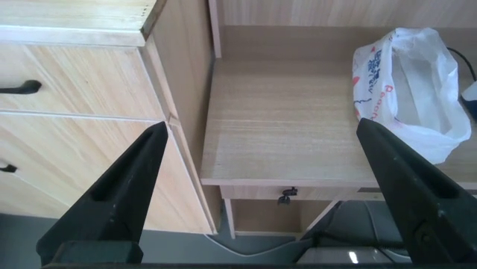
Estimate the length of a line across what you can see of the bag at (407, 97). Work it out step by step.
Actual size: about 22.0 cm
Edges: (355, 109), (458, 87)
Size in pixels = sqrt((458 - 355)^2 + (109 - 87)^2) = 105 px
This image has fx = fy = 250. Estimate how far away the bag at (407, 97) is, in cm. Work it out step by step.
Distance from the camera = focal length * actual size / size in pixels = 250 * 22.0 / 105 = 52.4 cm
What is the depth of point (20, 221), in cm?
111.6
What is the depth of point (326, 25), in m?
0.691
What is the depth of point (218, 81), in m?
0.574
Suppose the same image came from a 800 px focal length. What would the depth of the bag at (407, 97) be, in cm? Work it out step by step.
Distance from the camera = focal length * actual size / size in pixels = 800 * 22.0 / 105 = 167.6 cm
